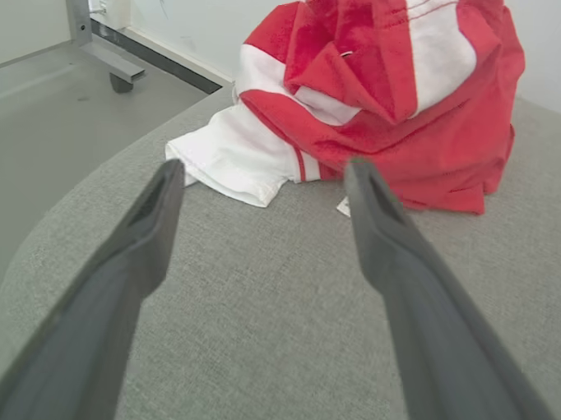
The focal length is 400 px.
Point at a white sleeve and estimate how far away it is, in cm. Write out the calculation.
Position in the image: (238, 158)
Edges: (205, 127), (271, 200)
Apparent size = √((271 - 205)² + (200 - 127)²) = 98 px
True size ≈ 6.9 cm
Depth = focal length · true size / apparent size = 400 · 6.9 / 98 = 28.2 cm
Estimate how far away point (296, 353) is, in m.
0.21
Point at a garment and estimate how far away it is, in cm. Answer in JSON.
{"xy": [384, 66], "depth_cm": 19.9}
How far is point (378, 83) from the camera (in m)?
0.21
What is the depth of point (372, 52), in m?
0.22
